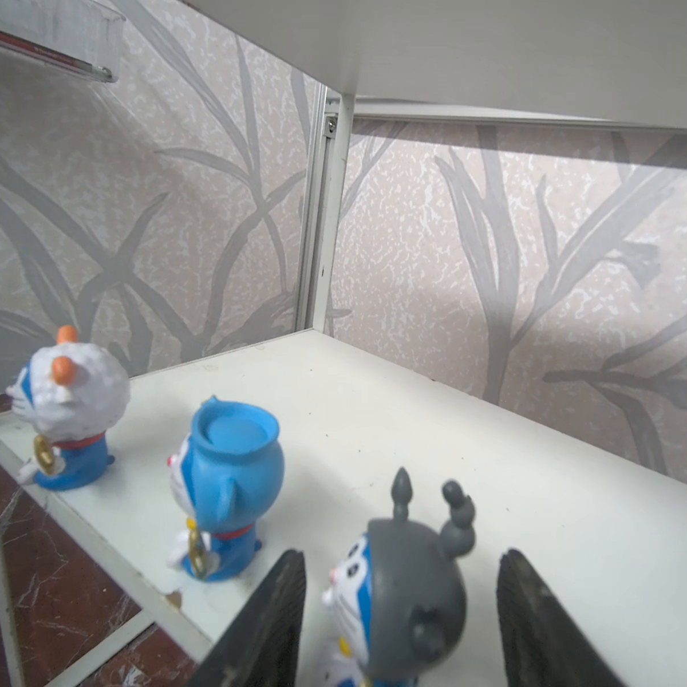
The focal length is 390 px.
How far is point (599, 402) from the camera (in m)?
0.416
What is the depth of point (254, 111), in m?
0.575
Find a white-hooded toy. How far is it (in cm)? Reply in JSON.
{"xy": [68, 392], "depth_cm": 11.4}
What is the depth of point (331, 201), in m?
0.289
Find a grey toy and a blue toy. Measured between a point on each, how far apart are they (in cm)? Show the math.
Grey toy: pixel (397, 599), depth ≈ 7.5 cm
Blue toy: pixel (225, 464), depth ≈ 9.6 cm
Difference across the image ≈ 4.7 cm
Depth difference = 9.6 - 7.5 = 2.1 cm
Total distance = √(difference across the image² + depth difference²) = √(4.7² + 2.1²) = 5.1 cm
